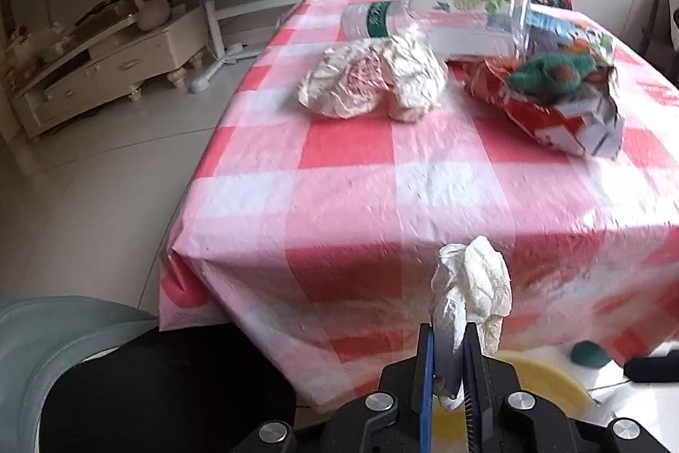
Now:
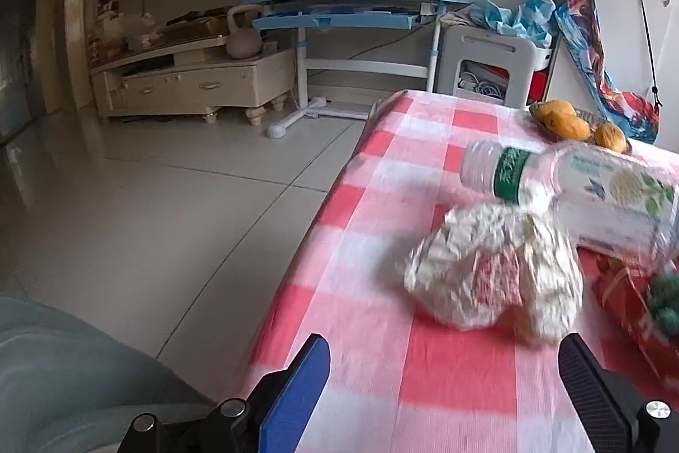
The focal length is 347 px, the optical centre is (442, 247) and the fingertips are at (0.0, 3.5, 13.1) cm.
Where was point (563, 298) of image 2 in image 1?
[420, 78]
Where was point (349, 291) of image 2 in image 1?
[261, 121]
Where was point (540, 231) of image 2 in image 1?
[397, 40]
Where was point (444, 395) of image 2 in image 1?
[333, 160]
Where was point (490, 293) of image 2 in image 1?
[360, 84]
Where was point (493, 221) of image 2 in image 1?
[363, 46]
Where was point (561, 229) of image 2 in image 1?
[420, 41]
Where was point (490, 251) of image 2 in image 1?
[358, 60]
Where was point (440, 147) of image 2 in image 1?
[333, 29]
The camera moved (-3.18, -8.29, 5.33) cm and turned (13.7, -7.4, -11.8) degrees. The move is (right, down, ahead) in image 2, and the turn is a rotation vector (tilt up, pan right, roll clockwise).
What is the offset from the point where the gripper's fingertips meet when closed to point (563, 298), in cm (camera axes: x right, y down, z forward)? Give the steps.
Same point in image 1: (420, 78)
Lens distortion: too large to triangulate
Depth by eye ≈ 17.3 cm
Right of the camera ≈ 6.3 cm
Down from the camera ≈ 2.6 cm
Offset = (right, down, depth) - fingertips = (6.3, 2.6, 17.3) - (0.0, 3.5, 13.1) = (6.3, -0.9, 4.2) cm
Is that point where the fingertips would close? no
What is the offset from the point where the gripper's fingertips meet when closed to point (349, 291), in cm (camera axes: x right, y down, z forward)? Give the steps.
Same point in image 1: (261, 121)
Lens distortion: too large to triangulate
Depth by eye ≈ 19.1 cm
Right of the camera ≈ -5.3 cm
Down from the camera ≈ 2.5 cm
Offset = (right, down, depth) - fingertips = (-5.3, 2.5, 19.1) - (0.0, 3.5, 13.1) = (-5.3, -1.0, 6.0) cm
Is that point where the fingertips would close? no
